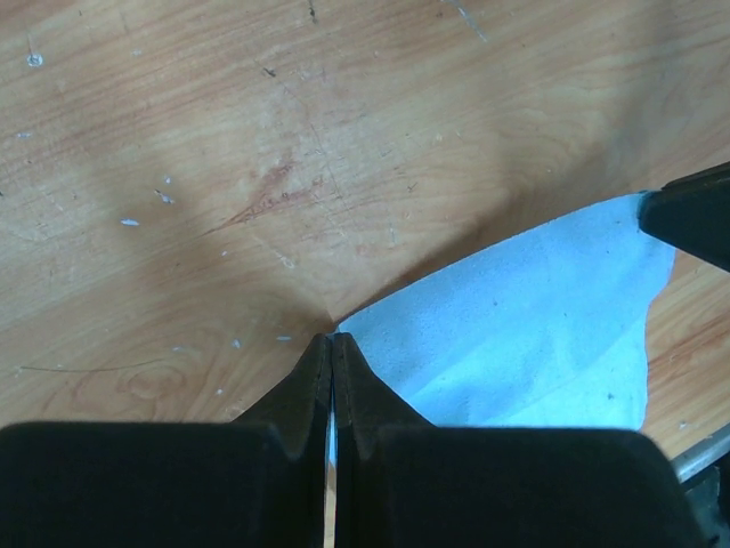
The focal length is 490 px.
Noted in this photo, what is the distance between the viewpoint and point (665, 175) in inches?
7.35

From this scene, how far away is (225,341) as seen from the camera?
0.142 m

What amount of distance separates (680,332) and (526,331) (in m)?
0.094

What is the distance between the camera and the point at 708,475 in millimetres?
272

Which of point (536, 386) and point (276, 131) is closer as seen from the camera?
point (276, 131)

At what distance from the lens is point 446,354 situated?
0.546 feet

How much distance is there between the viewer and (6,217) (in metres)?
0.111

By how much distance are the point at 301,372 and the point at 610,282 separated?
124mm

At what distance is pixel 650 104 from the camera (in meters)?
0.173

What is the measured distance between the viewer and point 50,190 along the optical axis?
0.369 ft

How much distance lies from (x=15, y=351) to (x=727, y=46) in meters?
0.244

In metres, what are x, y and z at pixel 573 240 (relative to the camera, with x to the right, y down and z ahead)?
(0.068, -0.011, 0.165)

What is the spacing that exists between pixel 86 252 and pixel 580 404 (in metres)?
0.191

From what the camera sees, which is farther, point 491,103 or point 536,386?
point 536,386

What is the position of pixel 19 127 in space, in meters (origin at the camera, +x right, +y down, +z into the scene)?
(-0.078, -0.033, 0.106)

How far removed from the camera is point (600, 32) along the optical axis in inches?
6.16

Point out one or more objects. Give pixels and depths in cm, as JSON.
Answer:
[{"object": "cloth", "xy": [541, 331], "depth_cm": 17.8}]

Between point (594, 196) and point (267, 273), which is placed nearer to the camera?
point (267, 273)
